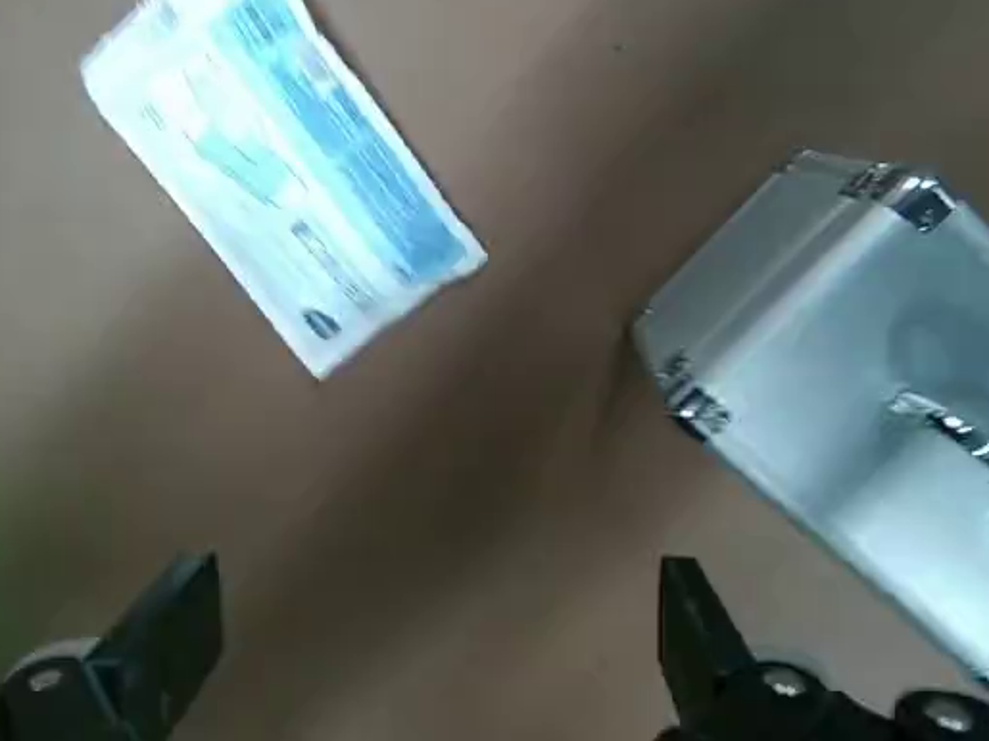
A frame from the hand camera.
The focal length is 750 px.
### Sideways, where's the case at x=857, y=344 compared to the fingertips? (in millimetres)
right 175 mm

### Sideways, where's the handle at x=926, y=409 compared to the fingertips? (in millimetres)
right 205 mm

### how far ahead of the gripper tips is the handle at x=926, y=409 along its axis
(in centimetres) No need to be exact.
approx. 18 cm

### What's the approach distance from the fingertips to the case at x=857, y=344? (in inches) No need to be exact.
approx. 7 in

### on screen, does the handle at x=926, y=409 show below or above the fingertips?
above

